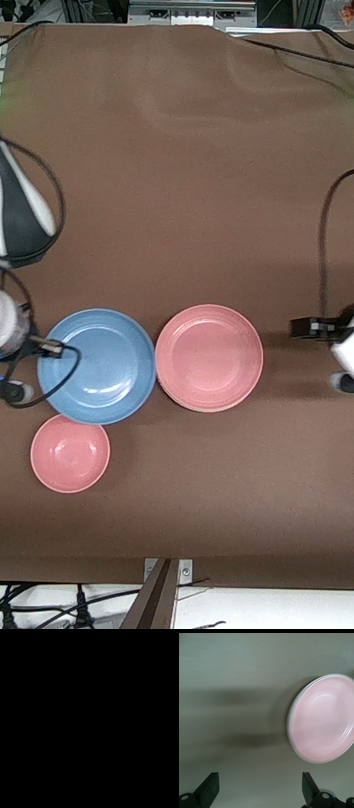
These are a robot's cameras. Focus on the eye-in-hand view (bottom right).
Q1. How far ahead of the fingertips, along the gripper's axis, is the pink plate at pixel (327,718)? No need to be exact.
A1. 0.17 m

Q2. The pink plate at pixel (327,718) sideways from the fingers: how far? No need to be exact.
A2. 0.14 m to the right

